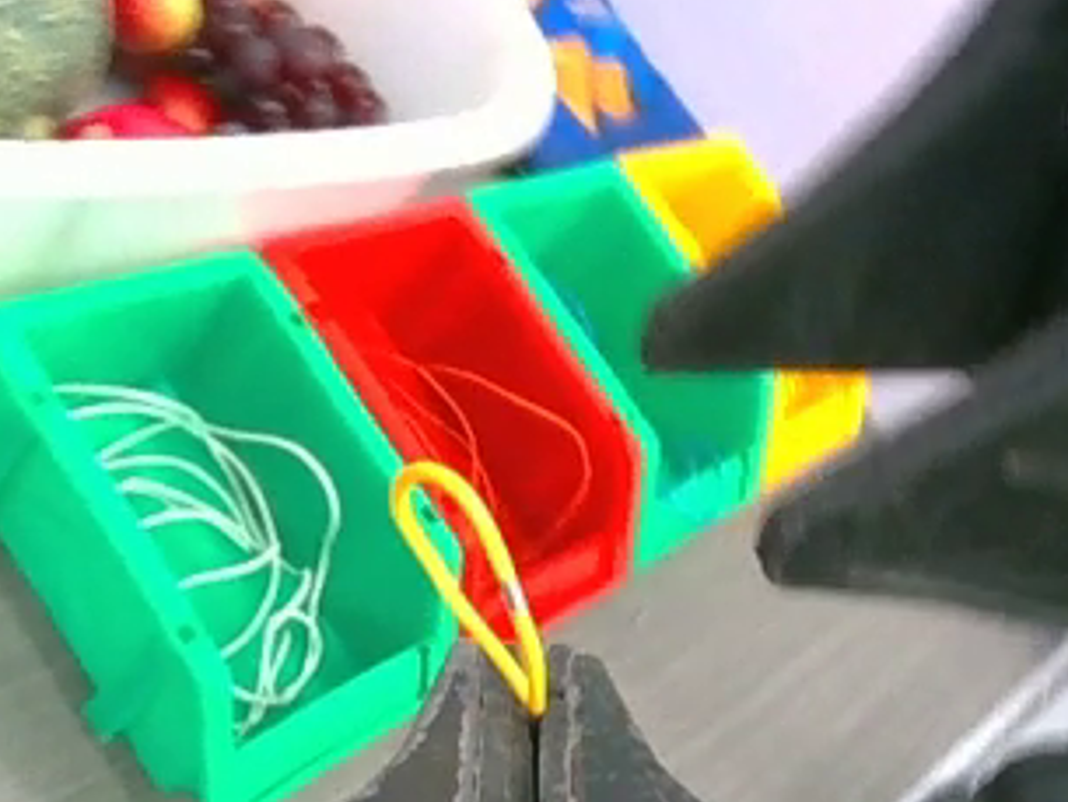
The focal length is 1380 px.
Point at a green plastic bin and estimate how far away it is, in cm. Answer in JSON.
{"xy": [211, 330], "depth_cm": 51.9}
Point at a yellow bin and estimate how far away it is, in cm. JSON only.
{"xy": [709, 190], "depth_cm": 77.1}
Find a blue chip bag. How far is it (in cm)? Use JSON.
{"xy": [614, 99], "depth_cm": 84.2}
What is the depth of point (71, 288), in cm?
45.1
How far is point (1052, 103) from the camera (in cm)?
25.6
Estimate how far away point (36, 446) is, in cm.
43.4
